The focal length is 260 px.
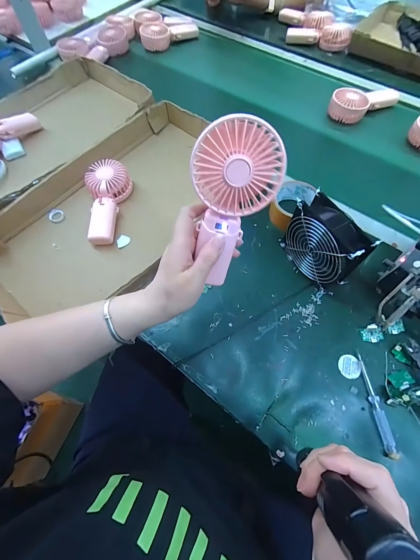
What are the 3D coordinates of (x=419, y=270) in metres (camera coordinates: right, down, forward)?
(0.236, -0.011, 0.294)

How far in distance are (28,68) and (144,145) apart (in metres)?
0.484

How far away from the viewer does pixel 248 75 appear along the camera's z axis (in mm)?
762

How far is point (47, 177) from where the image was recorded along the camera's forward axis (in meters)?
0.505

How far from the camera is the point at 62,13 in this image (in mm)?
823

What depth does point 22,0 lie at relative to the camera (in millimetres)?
668

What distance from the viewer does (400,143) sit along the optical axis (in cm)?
60.6

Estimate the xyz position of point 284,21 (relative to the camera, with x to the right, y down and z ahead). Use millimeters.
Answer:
(233, -810, 818)

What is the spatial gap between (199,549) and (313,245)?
1.245 feet

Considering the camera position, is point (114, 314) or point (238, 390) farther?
point (238, 390)

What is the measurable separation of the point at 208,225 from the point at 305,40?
836mm

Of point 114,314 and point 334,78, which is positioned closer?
point 114,314

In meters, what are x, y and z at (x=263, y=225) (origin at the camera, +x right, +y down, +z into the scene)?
(0.105, -0.107, 0.514)

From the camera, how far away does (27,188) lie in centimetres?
48.8

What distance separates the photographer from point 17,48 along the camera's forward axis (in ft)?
2.620

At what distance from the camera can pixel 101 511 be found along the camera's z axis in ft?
0.680

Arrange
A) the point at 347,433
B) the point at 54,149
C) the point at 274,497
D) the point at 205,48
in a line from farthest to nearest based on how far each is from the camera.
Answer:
the point at 205,48, the point at 54,149, the point at 274,497, the point at 347,433

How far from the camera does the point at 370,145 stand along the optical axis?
0.615m

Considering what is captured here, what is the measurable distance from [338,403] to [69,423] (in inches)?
38.88

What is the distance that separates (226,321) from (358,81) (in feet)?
2.455

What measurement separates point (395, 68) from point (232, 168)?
80.4 cm

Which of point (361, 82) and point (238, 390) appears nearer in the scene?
point (238, 390)

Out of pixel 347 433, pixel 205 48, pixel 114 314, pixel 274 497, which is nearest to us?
pixel 114 314
